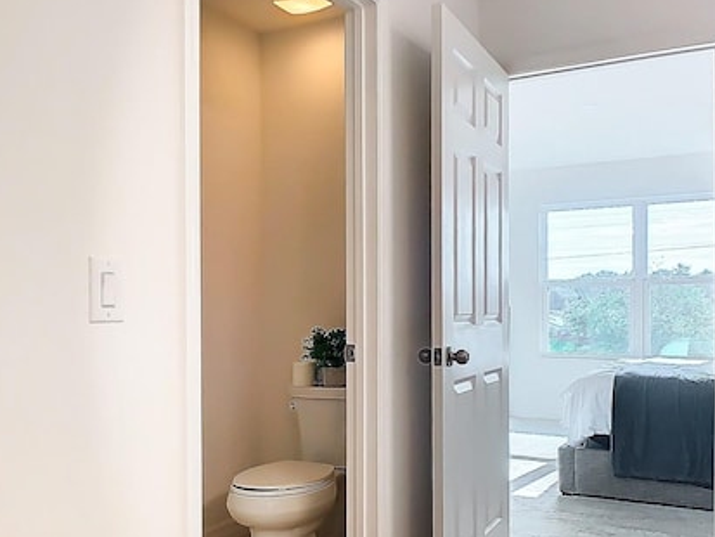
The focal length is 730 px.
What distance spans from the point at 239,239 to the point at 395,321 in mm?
1334

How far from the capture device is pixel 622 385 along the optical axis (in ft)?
13.7

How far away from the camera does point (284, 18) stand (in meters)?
3.49

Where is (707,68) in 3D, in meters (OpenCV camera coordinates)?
(2.00, -1.14, 4.31)

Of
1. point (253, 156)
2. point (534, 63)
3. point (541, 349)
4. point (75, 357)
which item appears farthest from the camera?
point (541, 349)

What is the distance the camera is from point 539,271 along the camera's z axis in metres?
7.07

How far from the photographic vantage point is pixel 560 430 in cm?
634

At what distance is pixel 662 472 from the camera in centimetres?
392

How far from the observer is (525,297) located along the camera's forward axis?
7.09 m

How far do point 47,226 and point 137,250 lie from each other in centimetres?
21

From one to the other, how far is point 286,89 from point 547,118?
2.52 meters

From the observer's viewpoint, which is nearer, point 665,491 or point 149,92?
point 149,92

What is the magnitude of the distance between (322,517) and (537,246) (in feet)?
15.9

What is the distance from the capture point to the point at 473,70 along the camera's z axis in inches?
104

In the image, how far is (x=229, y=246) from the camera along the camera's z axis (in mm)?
3449

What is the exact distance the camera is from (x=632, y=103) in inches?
200

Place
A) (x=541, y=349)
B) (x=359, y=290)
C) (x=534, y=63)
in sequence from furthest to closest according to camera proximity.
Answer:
(x=541, y=349), (x=534, y=63), (x=359, y=290)

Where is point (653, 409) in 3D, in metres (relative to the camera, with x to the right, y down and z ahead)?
(1.63, 0.78, 4.01)

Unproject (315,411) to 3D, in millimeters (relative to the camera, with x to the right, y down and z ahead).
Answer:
(-180, 617, 3116)

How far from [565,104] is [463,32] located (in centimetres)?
278

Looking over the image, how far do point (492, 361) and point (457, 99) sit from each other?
969mm

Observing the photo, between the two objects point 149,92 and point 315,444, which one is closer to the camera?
point 149,92

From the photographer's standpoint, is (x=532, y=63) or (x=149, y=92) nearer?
(x=149, y=92)
